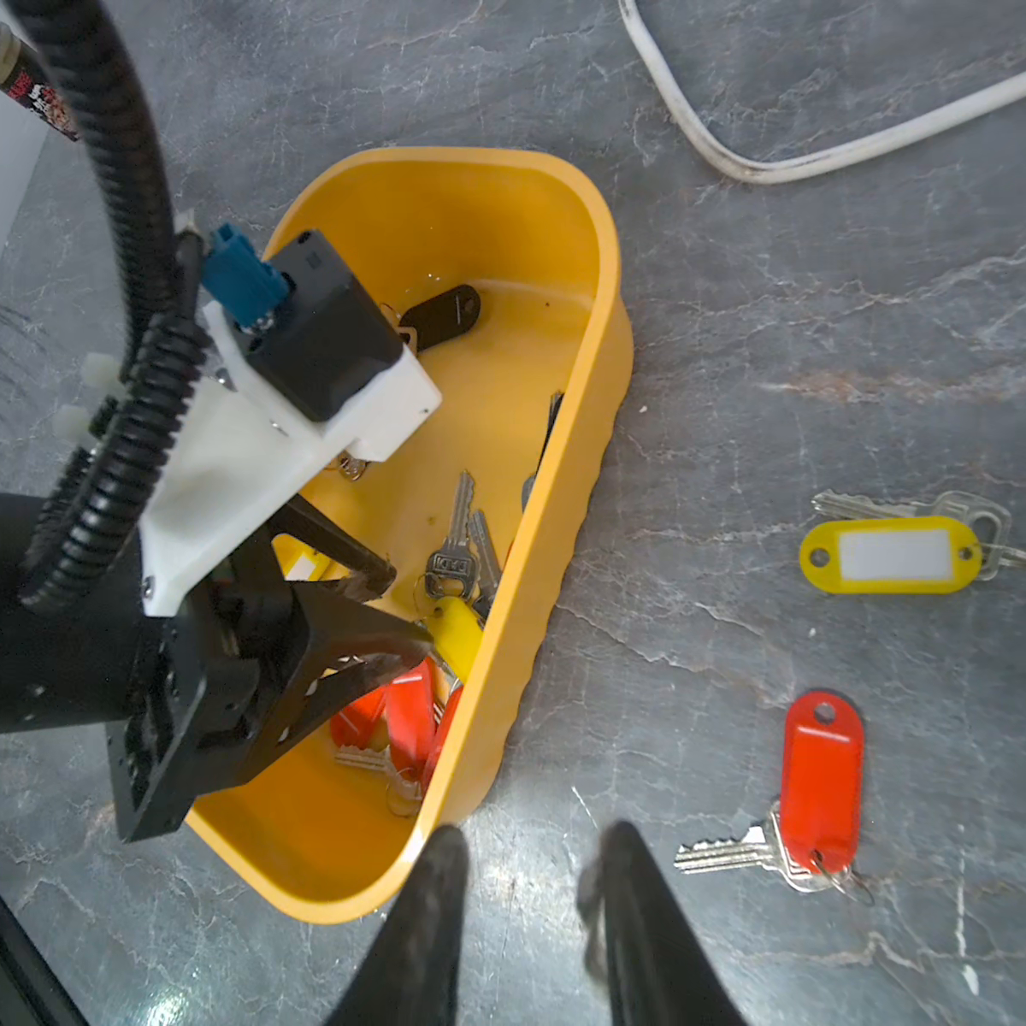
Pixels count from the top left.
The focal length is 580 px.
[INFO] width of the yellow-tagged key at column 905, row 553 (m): 0.022
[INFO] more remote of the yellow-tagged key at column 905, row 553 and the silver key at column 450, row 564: silver key
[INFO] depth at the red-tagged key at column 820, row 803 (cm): 17.6
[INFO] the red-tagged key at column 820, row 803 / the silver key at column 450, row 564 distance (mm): 155
